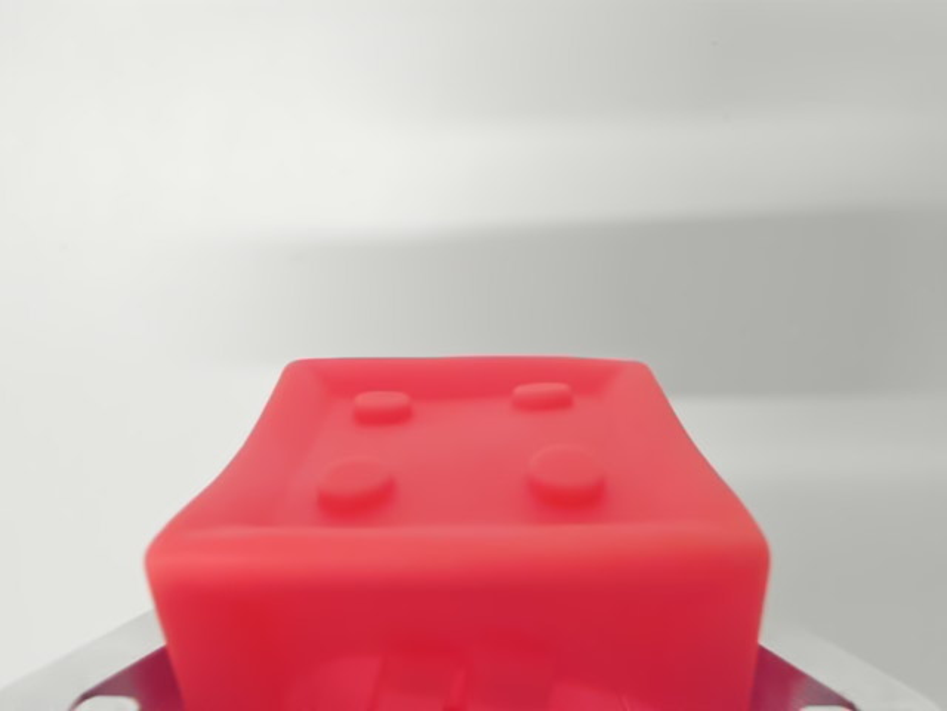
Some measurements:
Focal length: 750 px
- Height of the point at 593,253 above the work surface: 0.0 centimeters
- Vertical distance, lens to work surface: 22.8 centimeters
